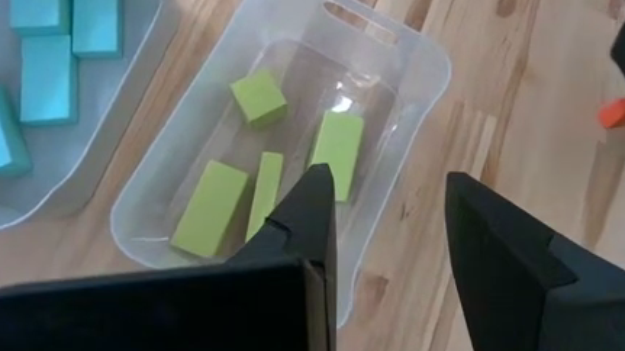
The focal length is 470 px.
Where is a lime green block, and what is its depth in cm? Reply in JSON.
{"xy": [197, 234], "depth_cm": 31.0}
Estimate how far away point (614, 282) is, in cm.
6.1
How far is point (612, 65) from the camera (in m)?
0.440
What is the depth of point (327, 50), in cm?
38.0
